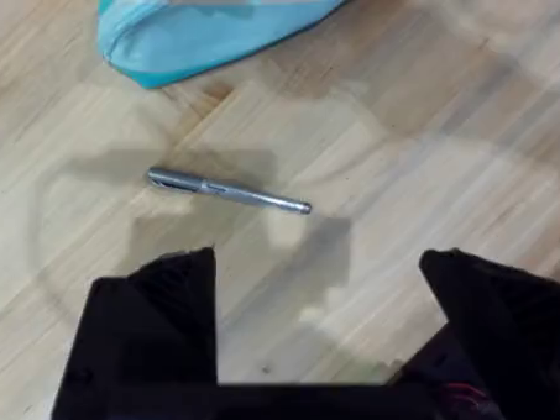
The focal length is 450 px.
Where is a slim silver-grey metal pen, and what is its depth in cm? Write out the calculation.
Pixel: (230, 192)
Endpoints: (148, 174), (311, 207)
Apparent size = √((311 − 148)² + (207 − 174)²) = 166 px
Actual size ≈ 14.2 cm
Distance = focal length × actual size ÷ apparent size = 450 × 14.2 ÷ 166 = 38.5 cm
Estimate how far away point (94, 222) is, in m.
0.381
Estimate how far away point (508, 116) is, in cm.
40.7
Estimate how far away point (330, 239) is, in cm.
40.0
